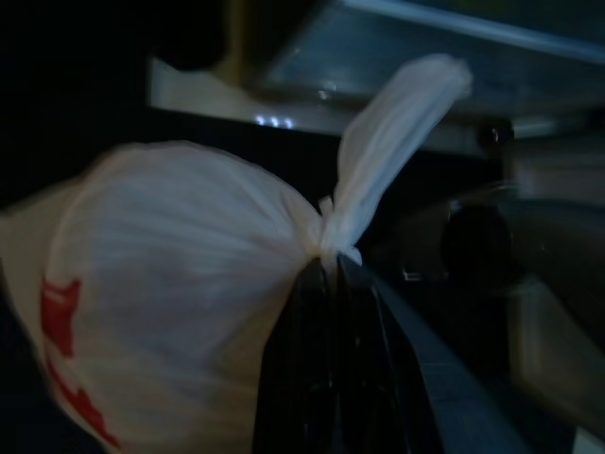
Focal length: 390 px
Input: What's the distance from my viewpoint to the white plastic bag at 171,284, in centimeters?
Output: 11.0 cm from the camera.
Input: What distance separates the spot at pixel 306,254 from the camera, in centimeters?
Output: Somewhere near 11.3 cm.
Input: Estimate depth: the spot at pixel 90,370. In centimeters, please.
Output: The camera is 10.4 cm from the spot at pixel 90,370.
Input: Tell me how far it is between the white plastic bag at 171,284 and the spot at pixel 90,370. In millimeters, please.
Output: Straight line: 31 mm.
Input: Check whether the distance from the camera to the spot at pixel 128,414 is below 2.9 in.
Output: no
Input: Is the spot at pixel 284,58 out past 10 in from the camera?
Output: yes
